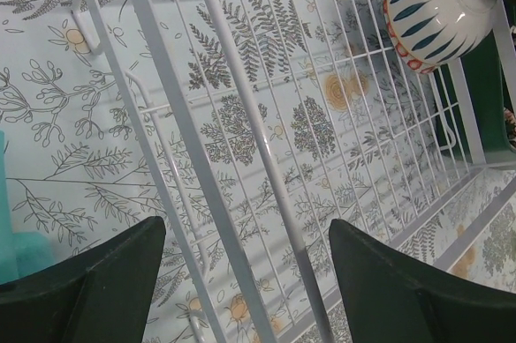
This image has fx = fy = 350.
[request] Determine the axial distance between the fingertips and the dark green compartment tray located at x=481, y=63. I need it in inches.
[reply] approx. 11.2 inches
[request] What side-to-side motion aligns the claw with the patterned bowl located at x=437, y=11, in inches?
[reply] right 6.8 inches
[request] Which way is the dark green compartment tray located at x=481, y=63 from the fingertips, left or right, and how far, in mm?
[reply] right 271 millimetres
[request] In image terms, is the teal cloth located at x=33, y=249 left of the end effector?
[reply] yes
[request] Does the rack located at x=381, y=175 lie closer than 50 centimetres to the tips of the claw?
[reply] yes
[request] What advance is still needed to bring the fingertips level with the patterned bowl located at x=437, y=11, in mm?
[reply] approx. 242 millimetres
